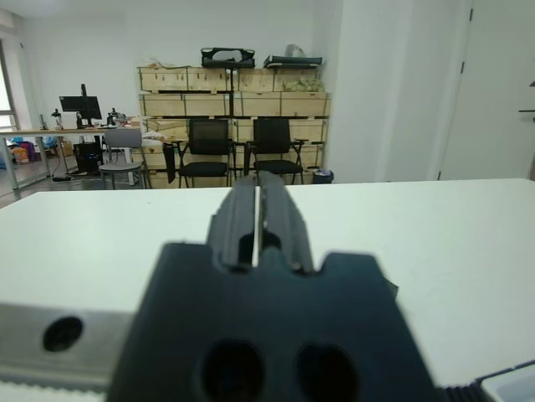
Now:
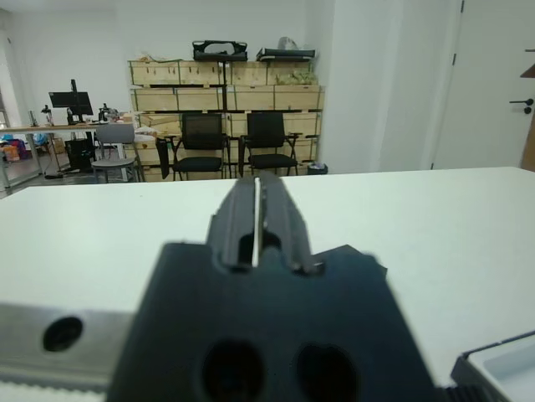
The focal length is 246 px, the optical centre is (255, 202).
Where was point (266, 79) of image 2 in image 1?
[273, 85]
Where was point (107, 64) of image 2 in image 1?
[116, 69]
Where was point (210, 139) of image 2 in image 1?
[216, 144]
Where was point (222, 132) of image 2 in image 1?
[228, 138]
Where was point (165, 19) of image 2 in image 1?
[175, 26]
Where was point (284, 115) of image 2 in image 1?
[290, 121]
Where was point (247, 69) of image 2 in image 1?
[254, 76]
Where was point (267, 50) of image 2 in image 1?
[274, 57]
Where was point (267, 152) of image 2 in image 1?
[273, 157]
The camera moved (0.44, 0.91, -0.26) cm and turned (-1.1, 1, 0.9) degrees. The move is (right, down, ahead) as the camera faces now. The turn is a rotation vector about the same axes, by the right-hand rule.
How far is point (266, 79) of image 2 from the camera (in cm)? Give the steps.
In image 1: (273, 85)
Lens distortion: small
Corrected for the turn = (273, 85) rotated by (1.1, -1, -0.9) degrees = (267, 79)
Shift in x = 267 - 266 = 1 px, too small to triangulate
Depth by eye ≈ 274.9 cm
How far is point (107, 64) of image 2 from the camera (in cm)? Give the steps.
In image 1: (116, 69)
Lens distortion: small
Corrected for the turn = (116, 69) rotated by (1.1, -1, -0.9) degrees = (107, 64)
Shift in x = 107 - 107 = 0 px, too small to triangulate
Depth by eye ≈ 320.7 cm
